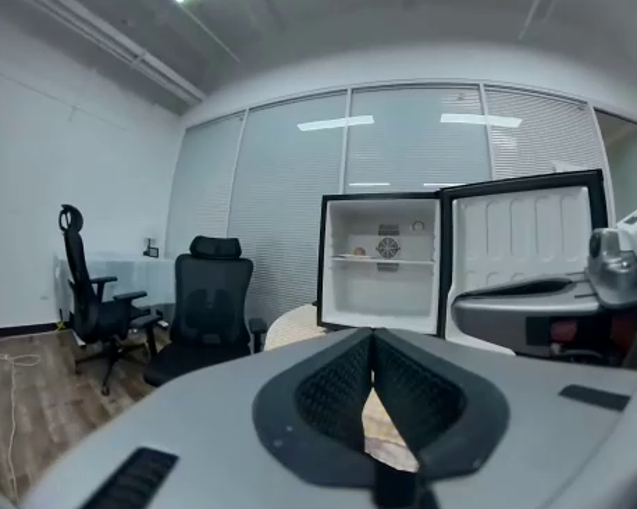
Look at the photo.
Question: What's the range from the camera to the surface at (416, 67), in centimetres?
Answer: Maybe 119.7 cm.

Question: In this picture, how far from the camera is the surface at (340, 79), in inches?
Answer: Looks like 57.9 in.

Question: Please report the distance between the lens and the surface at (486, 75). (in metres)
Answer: It's 0.963 m away.

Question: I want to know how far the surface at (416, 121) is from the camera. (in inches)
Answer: Approximately 49.1 in.

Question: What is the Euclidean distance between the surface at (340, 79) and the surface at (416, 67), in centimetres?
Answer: Close to 67.8 cm.

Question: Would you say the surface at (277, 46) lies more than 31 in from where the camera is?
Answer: Yes.

